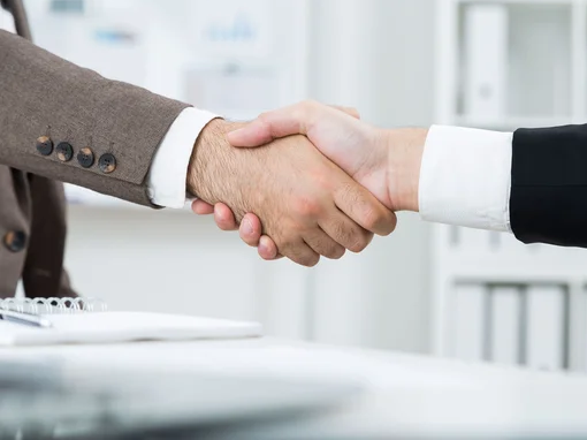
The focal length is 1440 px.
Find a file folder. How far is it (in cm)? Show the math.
Pixel: (486, 60)
Edges: (486, 5), (486, 118)
Apparent size = 118 - 5 = 113 px
Physical size ≈ 31.0 cm
Depth = focal length · physical size / apparent size = 1440 · 31.0 / 113 = 395.0 cm
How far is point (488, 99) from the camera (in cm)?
395.4
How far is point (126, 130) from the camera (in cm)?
241.9
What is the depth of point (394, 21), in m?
4.415
